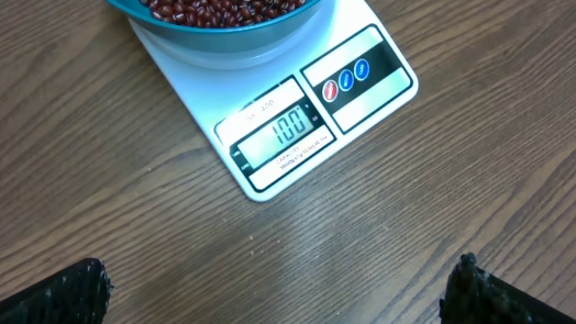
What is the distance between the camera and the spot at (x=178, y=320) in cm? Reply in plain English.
The spot at (x=178, y=320) appears at a camera distance of 24.2 cm.
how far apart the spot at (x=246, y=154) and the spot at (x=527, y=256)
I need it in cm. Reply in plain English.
The segment joining the spot at (x=246, y=154) and the spot at (x=527, y=256) has a length of 22.3 cm.
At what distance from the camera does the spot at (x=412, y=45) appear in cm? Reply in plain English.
Seen from the camera, the spot at (x=412, y=45) lies at a depth of 28.4 cm.
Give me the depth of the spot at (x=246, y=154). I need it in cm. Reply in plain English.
Seen from the camera, the spot at (x=246, y=154) lies at a depth of 24.3 cm.
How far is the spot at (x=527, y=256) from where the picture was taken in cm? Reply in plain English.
Relative to the camera, the spot at (x=527, y=256) sits at a depth of 27.0 cm.
